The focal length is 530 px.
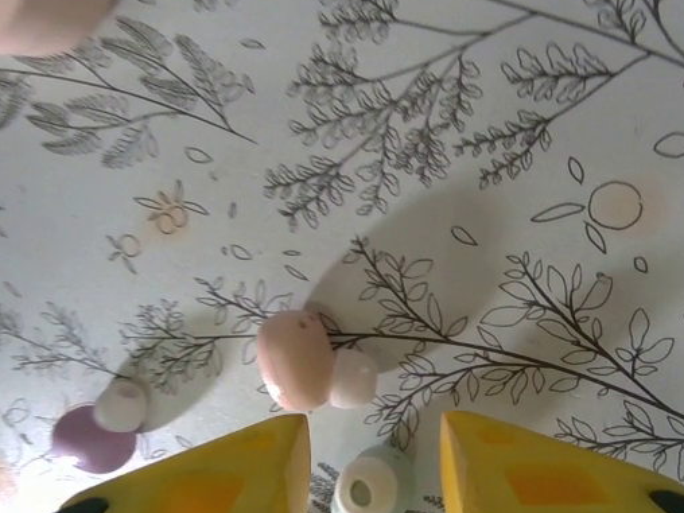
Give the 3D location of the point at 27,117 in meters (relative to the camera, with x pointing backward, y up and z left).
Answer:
(-0.133, 0.035, 0.078)

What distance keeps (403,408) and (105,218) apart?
85mm

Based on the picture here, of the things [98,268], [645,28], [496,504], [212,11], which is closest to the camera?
[496,504]

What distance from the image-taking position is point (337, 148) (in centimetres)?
10.7

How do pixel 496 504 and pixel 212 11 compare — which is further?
pixel 212 11

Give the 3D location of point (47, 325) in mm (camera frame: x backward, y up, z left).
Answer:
(-147, -19, 80)

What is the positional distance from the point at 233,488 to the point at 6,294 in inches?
4.41

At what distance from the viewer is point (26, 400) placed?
6.18 inches

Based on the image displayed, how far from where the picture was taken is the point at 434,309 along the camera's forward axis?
10.8 centimetres

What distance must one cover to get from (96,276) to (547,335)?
10.9 centimetres

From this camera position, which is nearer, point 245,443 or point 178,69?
point 245,443

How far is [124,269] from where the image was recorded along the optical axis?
5.25 inches

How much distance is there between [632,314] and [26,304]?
0.150 metres

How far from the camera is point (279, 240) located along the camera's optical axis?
11.7 centimetres

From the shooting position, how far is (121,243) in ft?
0.433

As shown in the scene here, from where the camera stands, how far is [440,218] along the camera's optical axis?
10.3 cm

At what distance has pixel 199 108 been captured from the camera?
0.116 m

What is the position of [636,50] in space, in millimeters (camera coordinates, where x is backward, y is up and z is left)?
(-85, 35, -50)

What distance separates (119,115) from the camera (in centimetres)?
12.3

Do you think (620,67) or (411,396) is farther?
(411,396)

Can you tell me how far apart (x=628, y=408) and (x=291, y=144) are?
8.5 centimetres

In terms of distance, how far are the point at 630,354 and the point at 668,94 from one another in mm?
47

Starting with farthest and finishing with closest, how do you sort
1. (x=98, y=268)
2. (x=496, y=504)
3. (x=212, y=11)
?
(x=98, y=268) > (x=212, y=11) > (x=496, y=504)
